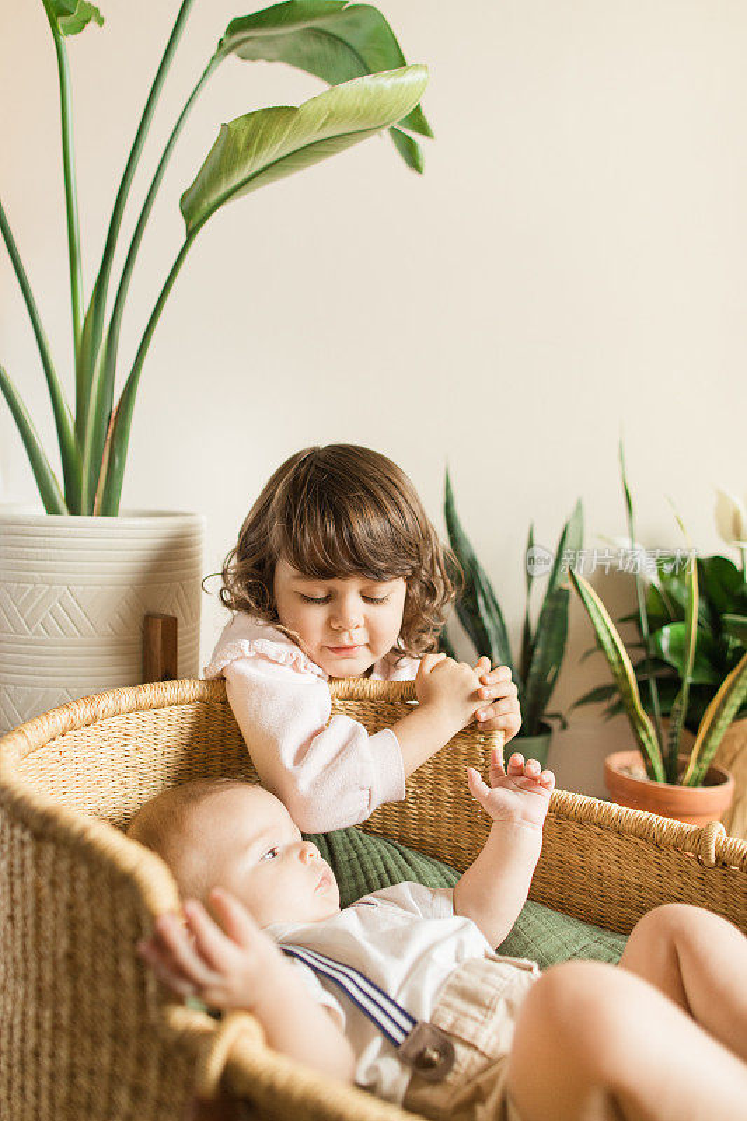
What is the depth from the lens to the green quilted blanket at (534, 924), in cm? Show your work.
Edge pixels: (305, 837), (626, 940)
Real size parallel to the image plane ≈ 39.8 cm
Size in pixels = √((626 - 305)² + (940 - 837)²) = 337 px
Focal length ≈ 890 px
Depth = focal length · real size / size in pixels = 890 · 39.8 / 337 = 105.1 cm
